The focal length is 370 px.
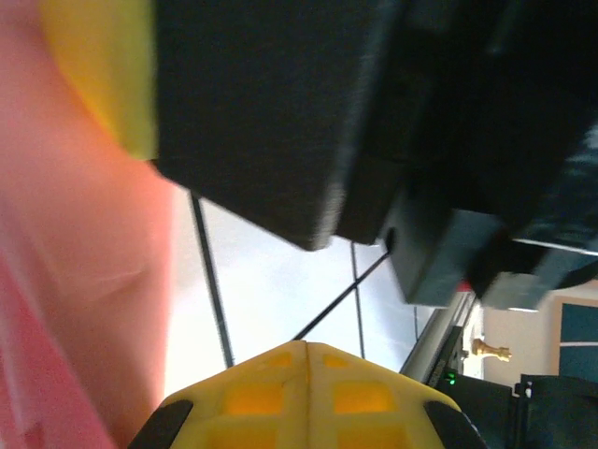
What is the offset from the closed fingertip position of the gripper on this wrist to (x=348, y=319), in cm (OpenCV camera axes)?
(2.7, 1.8, 11.3)

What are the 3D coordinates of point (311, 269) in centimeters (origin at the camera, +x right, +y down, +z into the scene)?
(0.7, 2.0, 17.4)

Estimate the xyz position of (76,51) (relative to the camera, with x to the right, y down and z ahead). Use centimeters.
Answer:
(-3.9, -3.1, 6.5)

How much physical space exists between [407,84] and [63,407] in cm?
10.2

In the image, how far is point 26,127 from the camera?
7.8 centimetres

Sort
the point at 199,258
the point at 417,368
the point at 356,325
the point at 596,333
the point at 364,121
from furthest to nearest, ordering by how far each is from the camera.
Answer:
the point at 596,333 > the point at 417,368 > the point at 356,325 > the point at 199,258 > the point at 364,121

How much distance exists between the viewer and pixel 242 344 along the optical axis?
0.136 metres

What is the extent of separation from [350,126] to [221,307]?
88 millimetres

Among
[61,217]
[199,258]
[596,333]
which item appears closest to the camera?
[61,217]

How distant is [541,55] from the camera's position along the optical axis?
0.173 feet

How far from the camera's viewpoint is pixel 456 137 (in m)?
0.067

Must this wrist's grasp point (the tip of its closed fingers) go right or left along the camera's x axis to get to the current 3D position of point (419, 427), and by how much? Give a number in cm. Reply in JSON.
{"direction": "right", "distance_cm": 1.8}

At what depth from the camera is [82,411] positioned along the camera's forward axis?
90 millimetres

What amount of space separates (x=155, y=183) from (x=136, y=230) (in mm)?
14

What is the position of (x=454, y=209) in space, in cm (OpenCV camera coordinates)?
(2.6, -0.3, 6.1)

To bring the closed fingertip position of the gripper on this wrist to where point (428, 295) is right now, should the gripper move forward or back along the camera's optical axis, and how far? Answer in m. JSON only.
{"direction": "back", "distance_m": 0.021}

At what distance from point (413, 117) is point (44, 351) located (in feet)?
0.304

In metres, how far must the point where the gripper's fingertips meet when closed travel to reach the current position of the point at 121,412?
0.051

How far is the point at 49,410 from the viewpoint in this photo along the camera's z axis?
8.4 centimetres

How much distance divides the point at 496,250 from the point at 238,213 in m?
0.047

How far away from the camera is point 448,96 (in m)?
0.064

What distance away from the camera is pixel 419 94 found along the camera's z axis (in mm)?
62

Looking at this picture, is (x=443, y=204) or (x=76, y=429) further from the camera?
(x=76, y=429)

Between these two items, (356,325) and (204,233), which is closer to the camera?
(204,233)

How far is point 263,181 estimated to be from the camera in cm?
6.5

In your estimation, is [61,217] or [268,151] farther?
[61,217]

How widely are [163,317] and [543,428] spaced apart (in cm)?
32.8
